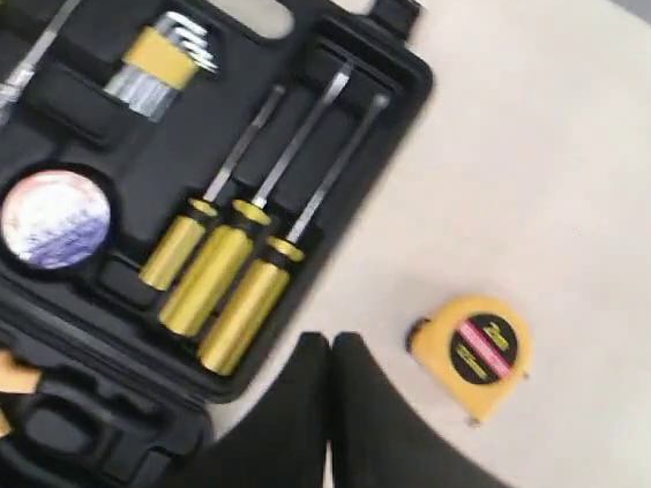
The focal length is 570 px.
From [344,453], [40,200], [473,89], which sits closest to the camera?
[344,453]

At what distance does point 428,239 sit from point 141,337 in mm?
178

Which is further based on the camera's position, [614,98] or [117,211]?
[614,98]

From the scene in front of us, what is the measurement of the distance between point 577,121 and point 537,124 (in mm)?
27

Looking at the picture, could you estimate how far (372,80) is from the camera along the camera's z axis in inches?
13.31

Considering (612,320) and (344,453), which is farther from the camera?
(612,320)

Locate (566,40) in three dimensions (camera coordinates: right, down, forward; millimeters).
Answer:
(157, -133, 375)

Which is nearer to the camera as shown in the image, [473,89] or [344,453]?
[344,453]

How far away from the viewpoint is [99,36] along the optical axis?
1.021 feet

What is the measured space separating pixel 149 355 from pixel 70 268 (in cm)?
6.2

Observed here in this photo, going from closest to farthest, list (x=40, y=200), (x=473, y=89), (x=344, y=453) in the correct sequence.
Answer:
(x=344, y=453) < (x=40, y=200) < (x=473, y=89)

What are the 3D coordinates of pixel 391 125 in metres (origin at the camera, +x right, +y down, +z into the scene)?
(0.039, -0.071, 0.337)

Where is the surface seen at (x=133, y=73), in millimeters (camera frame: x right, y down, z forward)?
(-106, -94, 310)

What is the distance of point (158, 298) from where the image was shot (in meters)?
0.309

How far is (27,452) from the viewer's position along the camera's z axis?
11.62 inches

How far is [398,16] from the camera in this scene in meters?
0.335

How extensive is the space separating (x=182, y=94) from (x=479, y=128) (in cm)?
18.4

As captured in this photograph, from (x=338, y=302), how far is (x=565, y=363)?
149 millimetres

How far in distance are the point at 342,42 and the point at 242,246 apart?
0.439ft

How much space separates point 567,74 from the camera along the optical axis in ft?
1.227

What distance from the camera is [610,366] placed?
0.368m

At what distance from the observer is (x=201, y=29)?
0.317 metres

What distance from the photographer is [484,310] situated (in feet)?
1.067
